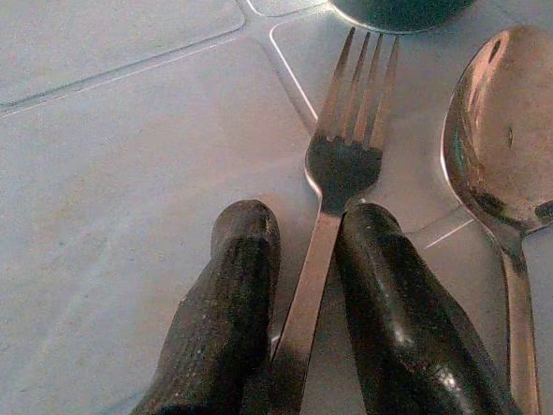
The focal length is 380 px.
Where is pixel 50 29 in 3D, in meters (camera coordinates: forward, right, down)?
(0.140, -0.085, -0.067)

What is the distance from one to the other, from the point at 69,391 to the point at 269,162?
0.07 meters

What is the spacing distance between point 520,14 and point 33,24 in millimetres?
191

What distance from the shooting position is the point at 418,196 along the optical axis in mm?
109

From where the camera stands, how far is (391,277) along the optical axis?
0.222 ft

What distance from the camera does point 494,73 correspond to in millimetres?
111

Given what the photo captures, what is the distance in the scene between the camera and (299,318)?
0.282ft

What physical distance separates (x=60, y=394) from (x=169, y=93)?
0.09 meters

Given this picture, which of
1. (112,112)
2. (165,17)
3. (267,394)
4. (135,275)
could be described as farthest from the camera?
(165,17)

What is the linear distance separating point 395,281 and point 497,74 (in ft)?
0.27

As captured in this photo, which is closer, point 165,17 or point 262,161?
point 262,161

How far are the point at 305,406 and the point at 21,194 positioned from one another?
0.09 meters

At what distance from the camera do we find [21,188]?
0.350 feet

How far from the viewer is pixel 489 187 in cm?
10.6

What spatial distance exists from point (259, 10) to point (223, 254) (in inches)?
4.37

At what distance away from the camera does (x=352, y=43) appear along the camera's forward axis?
0.14 metres

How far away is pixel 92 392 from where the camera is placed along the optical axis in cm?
8.5

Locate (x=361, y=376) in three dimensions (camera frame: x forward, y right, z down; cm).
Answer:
(7.8, 1.7, 3.4)

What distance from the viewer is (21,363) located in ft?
0.29

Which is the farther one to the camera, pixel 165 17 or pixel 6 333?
pixel 165 17

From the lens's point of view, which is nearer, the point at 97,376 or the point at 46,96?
the point at 97,376

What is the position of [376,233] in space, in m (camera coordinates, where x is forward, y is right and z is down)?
(0.083, 0.022, 0.006)

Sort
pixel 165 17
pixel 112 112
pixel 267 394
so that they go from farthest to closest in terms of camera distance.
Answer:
pixel 165 17 > pixel 112 112 > pixel 267 394
